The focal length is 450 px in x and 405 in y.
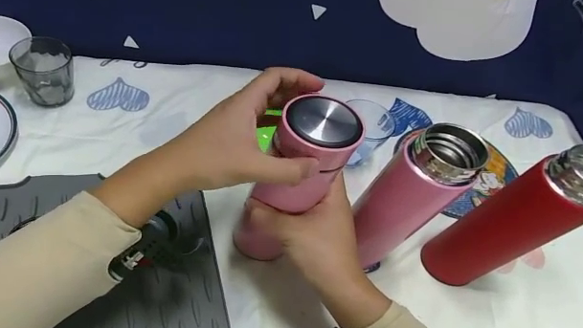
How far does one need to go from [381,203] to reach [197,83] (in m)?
0.338

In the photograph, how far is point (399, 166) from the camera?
0.422 meters

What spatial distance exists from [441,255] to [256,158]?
32.0cm

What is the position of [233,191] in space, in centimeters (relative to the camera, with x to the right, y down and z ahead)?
(-7.0, 3.8, 54.6)

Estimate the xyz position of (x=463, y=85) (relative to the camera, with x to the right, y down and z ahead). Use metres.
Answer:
(0.263, -0.134, 0.769)

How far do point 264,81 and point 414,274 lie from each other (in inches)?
12.81

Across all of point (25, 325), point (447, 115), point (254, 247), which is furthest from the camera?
point (447, 115)

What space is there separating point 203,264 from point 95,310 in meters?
0.119

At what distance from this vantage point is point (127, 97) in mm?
593

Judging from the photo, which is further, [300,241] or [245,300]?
[245,300]

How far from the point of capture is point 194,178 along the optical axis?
0.306 meters

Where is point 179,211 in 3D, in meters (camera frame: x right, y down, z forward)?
(-0.126, 0.060, 0.496)

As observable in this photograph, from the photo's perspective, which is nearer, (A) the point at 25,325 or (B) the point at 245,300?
(A) the point at 25,325

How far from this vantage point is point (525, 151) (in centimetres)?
74.3

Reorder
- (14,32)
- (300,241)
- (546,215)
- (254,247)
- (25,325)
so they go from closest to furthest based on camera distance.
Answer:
(25,325), (300,241), (546,215), (254,247), (14,32)

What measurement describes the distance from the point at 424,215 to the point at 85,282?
293 millimetres

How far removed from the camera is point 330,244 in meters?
0.381

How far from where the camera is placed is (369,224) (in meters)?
0.461

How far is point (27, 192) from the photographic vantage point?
45.4cm

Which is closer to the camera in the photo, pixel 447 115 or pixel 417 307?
pixel 417 307

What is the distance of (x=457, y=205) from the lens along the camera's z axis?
615 mm

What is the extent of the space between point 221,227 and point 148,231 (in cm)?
18.3

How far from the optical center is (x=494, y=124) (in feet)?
2.470
